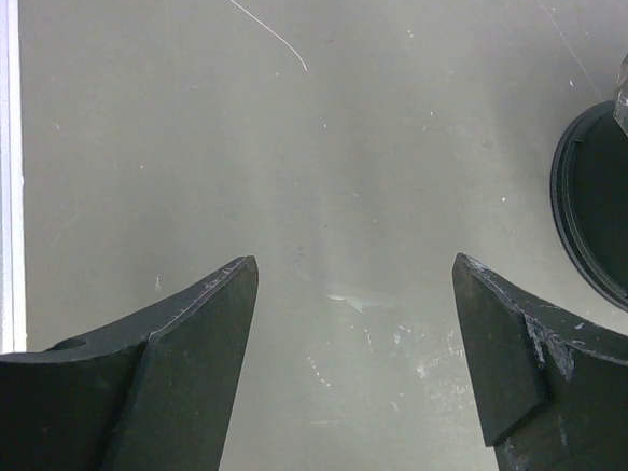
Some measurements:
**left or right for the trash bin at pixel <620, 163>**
right

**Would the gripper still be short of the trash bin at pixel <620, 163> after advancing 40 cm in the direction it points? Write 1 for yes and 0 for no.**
0

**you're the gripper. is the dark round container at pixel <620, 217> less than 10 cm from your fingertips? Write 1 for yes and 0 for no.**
0

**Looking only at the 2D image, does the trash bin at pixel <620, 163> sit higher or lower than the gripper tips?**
higher

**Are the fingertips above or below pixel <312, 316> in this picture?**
above

